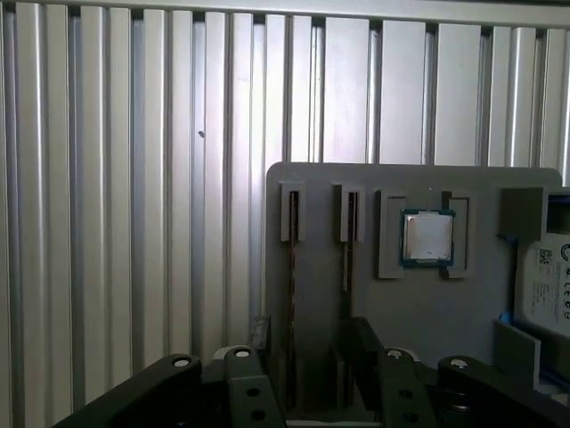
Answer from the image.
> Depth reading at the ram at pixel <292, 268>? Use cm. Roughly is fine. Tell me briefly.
23 centimeters from the camera.
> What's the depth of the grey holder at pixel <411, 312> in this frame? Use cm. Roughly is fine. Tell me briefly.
24 centimeters or so.
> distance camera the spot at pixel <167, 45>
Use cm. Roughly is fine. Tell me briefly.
About 23 centimeters.
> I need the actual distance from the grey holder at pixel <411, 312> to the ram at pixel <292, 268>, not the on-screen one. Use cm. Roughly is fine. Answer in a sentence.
I get 9 centimeters.
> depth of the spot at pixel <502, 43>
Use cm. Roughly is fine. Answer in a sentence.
The depth is 24 centimeters.
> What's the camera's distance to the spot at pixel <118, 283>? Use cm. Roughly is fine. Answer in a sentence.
I'd say 24 centimeters.
